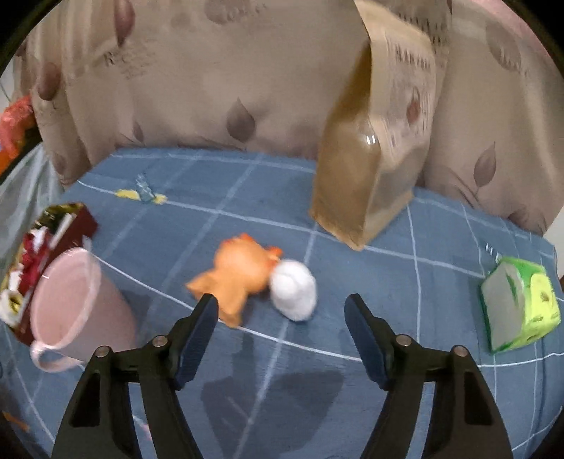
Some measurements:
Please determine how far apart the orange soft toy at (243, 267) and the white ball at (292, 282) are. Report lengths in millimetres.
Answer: Roughly 42 mm.
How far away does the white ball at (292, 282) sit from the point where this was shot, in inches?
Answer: Roughly 6.3 in.
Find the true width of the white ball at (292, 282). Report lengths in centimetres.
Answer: Roughly 3.5 cm.
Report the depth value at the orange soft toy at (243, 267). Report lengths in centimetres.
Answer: Roughly 17.2 cm.
